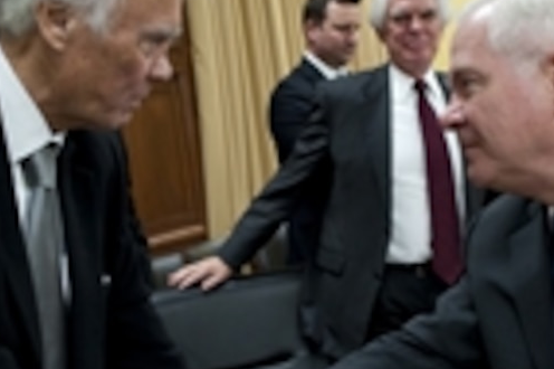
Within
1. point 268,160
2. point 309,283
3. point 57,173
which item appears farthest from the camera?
point 268,160

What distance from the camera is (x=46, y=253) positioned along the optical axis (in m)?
1.66

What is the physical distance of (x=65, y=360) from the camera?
1.69 m

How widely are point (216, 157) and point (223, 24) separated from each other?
2.51 feet

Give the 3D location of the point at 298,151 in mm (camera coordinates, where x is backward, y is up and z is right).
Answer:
(-3698, 98, 65)

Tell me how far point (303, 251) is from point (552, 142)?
7.61 ft

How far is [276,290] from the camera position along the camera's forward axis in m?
2.99

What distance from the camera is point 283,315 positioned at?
295 centimetres

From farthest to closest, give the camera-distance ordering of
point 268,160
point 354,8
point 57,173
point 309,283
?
point 268,160
point 354,8
point 309,283
point 57,173

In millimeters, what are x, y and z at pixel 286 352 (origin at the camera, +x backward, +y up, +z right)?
(-2890, -398, 22)

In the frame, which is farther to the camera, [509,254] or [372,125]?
[372,125]

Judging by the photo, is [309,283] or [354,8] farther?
[354,8]

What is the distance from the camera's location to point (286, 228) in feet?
14.9

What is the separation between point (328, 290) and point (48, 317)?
69.2 inches

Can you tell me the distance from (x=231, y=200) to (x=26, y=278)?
5.54m

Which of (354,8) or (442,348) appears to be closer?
(442,348)

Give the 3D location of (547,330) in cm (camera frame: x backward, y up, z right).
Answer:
(-167, -20, 37)

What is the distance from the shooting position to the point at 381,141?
3.51 meters

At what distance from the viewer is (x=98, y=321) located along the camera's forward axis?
1.71m

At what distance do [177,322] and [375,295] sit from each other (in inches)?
32.3

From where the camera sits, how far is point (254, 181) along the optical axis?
722 cm

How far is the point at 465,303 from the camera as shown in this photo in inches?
76.0

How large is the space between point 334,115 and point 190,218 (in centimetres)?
339
